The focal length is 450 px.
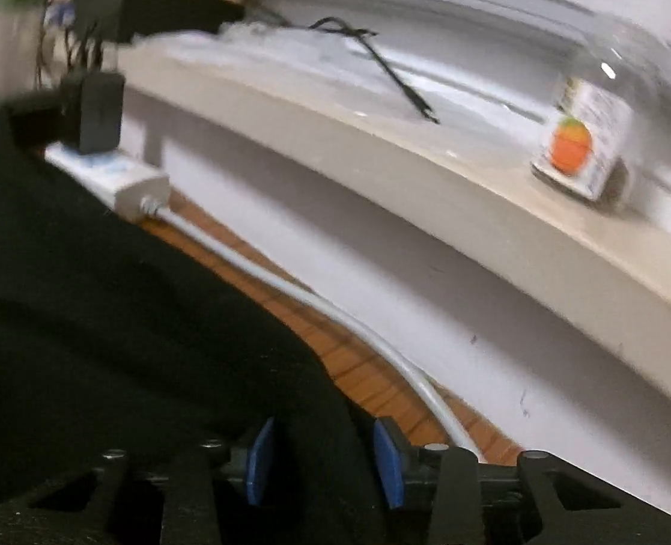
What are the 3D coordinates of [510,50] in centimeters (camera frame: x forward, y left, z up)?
(22.2, -10.1, 13.1)

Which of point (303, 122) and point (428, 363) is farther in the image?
point (428, 363)

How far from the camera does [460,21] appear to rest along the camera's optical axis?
0.232m

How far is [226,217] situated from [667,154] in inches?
10.57

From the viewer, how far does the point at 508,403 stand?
181 millimetres

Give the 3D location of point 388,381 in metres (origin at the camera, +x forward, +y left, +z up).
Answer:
(0.202, -0.025, -0.051)

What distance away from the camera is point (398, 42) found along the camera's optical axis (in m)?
0.265

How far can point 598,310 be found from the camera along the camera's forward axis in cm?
11.3

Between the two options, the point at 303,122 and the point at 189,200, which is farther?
the point at 189,200

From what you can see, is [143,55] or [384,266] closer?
[384,266]

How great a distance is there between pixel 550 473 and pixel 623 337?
58 millimetres

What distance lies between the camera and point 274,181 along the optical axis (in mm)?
250

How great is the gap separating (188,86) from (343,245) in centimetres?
12.1

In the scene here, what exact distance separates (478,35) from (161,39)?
8.19 inches

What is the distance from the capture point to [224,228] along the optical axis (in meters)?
0.285

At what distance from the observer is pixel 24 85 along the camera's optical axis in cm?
43.4

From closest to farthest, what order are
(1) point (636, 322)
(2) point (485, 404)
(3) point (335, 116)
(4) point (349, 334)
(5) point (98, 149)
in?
(1) point (636, 322), (3) point (335, 116), (2) point (485, 404), (4) point (349, 334), (5) point (98, 149)

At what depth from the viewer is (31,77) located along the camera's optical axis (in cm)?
43.6

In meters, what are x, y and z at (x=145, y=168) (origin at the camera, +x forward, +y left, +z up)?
(0.294, 0.135, 0.077)

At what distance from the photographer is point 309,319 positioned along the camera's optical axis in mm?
227

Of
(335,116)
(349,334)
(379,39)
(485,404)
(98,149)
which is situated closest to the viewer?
(335,116)

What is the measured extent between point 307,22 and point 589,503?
13.26 inches

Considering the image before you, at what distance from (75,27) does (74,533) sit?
17.51 inches
